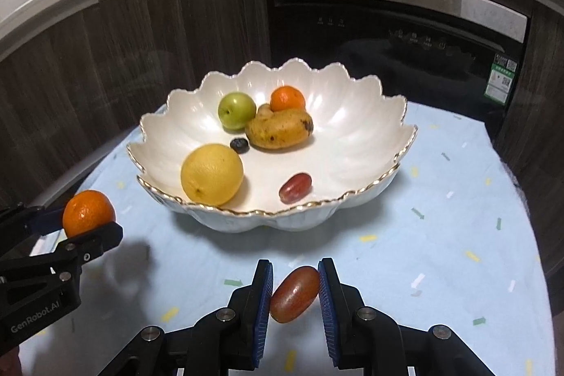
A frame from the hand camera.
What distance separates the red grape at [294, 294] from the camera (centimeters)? I'd say 10.6 cm.
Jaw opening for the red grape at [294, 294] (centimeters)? It measures about 1.7 cm.
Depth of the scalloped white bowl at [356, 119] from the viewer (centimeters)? The depth is 28.7 cm.
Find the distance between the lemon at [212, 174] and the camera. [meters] Estimated at 0.189 m.
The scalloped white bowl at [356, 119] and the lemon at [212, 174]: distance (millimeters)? Approximately 187 mm.
